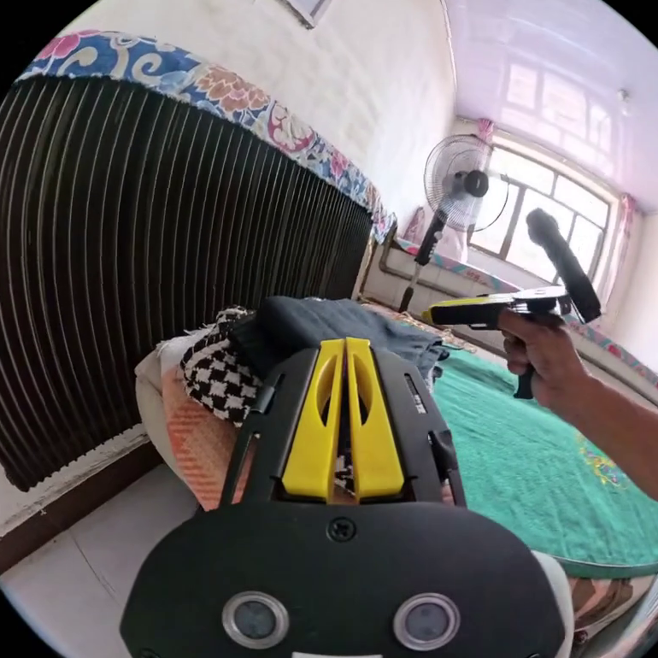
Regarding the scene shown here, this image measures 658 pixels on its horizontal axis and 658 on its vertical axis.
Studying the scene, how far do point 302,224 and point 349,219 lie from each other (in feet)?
1.18

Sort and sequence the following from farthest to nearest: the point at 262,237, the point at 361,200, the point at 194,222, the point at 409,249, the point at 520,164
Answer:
1. the point at 520,164
2. the point at 409,249
3. the point at 361,200
4. the point at 262,237
5. the point at 194,222

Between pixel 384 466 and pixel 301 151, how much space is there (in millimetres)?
884

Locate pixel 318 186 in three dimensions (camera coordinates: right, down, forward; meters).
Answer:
(-0.047, -0.531, 0.818)

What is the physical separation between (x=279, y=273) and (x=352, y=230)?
1.750ft

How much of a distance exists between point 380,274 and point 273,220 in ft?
4.71

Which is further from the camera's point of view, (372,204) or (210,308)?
(372,204)

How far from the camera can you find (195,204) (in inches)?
18.40

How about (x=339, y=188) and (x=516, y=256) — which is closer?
(x=339, y=188)

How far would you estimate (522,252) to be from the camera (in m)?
2.99

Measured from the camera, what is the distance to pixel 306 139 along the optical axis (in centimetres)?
66.8

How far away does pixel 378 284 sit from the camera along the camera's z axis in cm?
202.2

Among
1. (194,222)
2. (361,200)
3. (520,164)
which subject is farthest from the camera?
(520,164)

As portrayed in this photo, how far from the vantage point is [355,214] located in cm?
113.4

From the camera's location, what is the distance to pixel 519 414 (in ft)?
2.26

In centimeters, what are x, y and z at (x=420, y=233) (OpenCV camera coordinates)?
(110.3, -119.2, 272.3)

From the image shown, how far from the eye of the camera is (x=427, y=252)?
1.46 m

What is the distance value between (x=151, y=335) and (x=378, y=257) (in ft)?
5.99

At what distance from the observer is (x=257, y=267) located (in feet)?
2.41

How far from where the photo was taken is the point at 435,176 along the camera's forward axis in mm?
1089

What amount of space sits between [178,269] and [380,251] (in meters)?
1.74

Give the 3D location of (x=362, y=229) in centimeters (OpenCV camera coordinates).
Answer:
(18.0, -55.2, 126.5)

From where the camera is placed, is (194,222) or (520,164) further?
(520,164)
